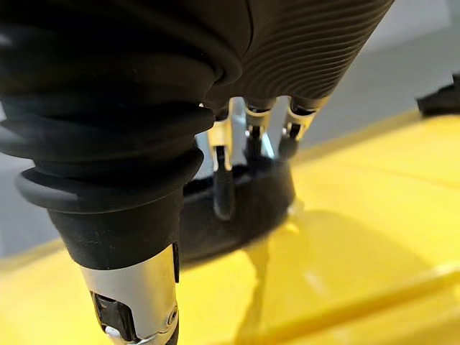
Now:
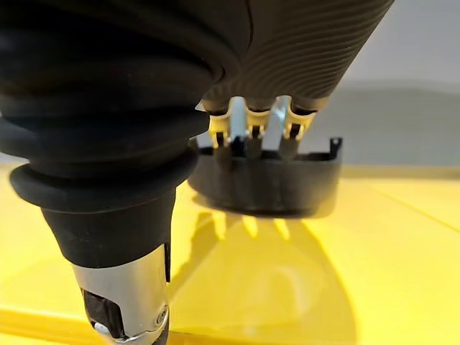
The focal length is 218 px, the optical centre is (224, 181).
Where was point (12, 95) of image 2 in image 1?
on the gripper
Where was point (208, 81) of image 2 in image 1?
on the gripper
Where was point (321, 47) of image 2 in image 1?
on the gripper
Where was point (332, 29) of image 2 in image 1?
on the gripper
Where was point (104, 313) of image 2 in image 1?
on the gripper
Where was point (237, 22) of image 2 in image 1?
on the gripper
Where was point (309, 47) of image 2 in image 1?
on the gripper
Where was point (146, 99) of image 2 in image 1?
on the gripper
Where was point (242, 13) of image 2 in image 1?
on the gripper
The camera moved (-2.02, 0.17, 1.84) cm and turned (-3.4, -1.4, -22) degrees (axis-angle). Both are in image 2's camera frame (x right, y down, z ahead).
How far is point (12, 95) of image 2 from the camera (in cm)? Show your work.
In image 1: it moves with the camera, so can't triangulate
Depth: about 4.2 cm
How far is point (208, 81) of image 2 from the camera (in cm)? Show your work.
In image 1: it moves with the camera, so can't triangulate
Depth: about 6.2 cm
